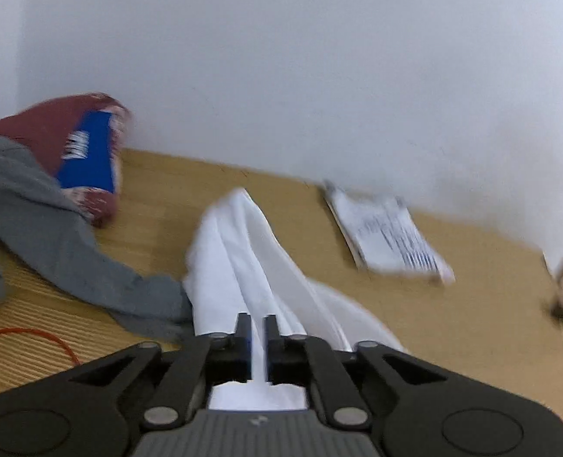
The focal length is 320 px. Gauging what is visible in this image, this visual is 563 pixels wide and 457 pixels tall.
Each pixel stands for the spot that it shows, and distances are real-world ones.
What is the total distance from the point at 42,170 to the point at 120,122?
0.769 ft

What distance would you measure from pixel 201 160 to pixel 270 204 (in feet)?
0.648

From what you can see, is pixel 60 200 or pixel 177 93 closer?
pixel 60 200

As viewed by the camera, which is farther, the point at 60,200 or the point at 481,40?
the point at 481,40

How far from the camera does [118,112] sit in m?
0.514

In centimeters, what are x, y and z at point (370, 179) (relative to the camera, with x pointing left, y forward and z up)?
(-21.5, 75.8, 11.9)

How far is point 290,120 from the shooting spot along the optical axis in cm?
65.6

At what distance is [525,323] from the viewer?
1.775ft

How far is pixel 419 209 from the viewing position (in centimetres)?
82.7

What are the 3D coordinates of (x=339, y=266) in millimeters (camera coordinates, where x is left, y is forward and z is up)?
(-94, 516, -62)

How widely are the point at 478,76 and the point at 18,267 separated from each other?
0.968 meters

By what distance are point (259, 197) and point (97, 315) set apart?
392 millimetres

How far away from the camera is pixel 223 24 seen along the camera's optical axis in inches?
20.63

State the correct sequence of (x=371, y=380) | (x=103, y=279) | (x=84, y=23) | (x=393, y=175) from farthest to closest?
(x=393, y=175) → (x=84, y=23) → (x=103, y=279) → (x=371, y=380)

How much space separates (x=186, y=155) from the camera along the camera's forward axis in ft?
2.193

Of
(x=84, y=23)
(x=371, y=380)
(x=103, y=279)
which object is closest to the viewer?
(x=371, y=380)

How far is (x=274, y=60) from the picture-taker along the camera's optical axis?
579 mm

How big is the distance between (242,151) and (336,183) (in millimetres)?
231

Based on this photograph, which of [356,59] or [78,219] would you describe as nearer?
[78,219]

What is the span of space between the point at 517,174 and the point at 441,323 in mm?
653

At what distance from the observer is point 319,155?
27.95 inches

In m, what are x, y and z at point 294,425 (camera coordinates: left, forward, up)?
(-0.003, 0.055, -0.039)

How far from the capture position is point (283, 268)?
37.5cm
